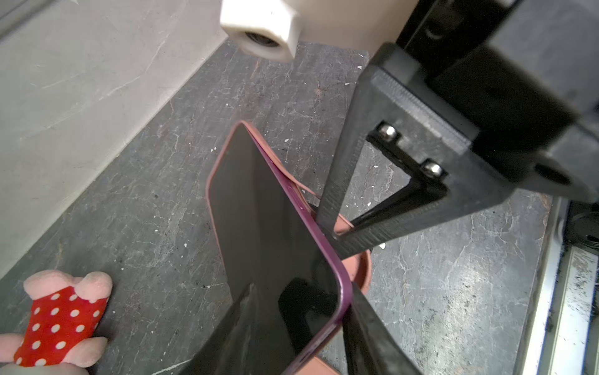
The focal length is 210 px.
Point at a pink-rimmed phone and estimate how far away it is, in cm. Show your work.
Position in the image: (277, 253)
Endpoints: (245, 123), (310, 358)
Span in pixels = sqrt((310 - 245)**2 + (358 - 123)**2) = 244 px
Actual span ~ 13.6 cm
Depth = focal length * actual span / span in pixels = 210 * 13.6 / 244 = 11.7 cm
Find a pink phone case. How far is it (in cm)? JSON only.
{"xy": [319, 340], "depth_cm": 8.3}
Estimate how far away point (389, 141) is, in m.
0.08
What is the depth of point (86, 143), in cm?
44.2
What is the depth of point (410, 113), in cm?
7.5
